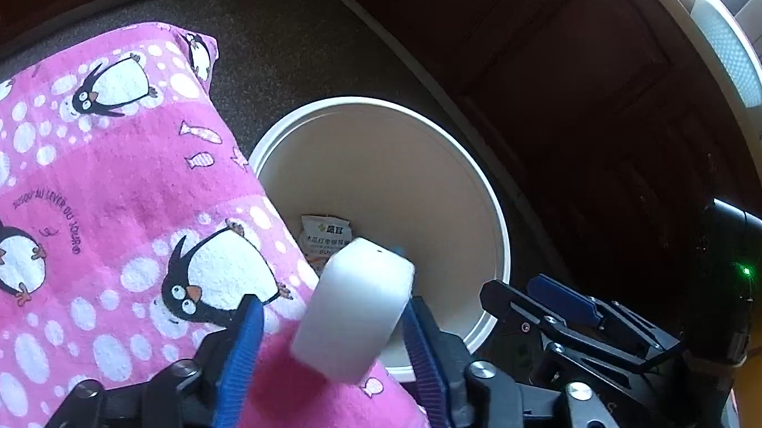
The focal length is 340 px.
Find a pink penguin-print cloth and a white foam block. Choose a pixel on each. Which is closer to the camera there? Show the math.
Pink penguin-print cloth: pixel (84, 222), depth: about 13.5 cm
White foam block: pixel (363, 292), depth: about 10.6 cm
Compare the depths: 10.6 < 13.5
Answer: white foam block
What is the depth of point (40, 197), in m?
0.130
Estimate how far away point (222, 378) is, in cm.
7.4
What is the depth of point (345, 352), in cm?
10.7
